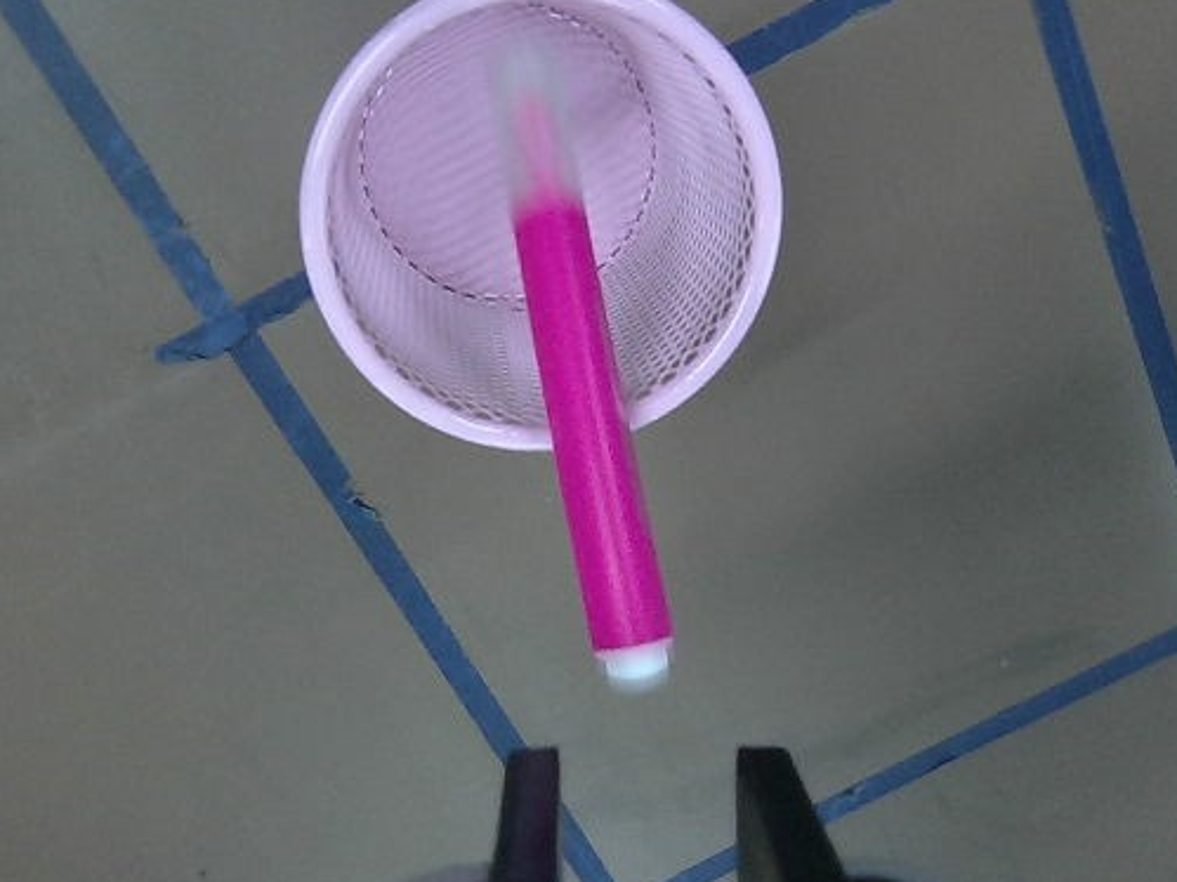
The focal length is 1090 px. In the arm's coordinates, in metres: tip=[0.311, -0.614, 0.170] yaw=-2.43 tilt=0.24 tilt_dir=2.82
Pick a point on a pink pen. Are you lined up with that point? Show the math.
Pink pen: pixel (623, 593)
Spot straight below the gripper: (538, 451)
Error right in the picture ~ 0.002 m
Error up in the picture ~ 0.021 m (measured parallel to the ground, though from here the point appears below the landing spot)
Picture right, in the arm's axes = (cos(yaw), sin(yaw)) = (cos(-2.43), sin(-2.43)) = (-0.757, -0.653)
Picture up, in the arm's axes = (-sin(yaw), cos(yaw)) = (0.653, -0.757)
Move = error right * picture right + error up * picture up = 0.002 * (-0.757, -0.653) + 0.021 * (0.653, -0.757) = (0.012, -0.017) m
Goal = tip + move = (0.311, -0.614) + (0.012, -0.017) = (0.323, -0.631) m
Distance to move = sqrt(0.012**2 + (-0.017)**2) = 0.021 m
Lined up (within 0.02 m)? 0.021 >= 0.02, so no
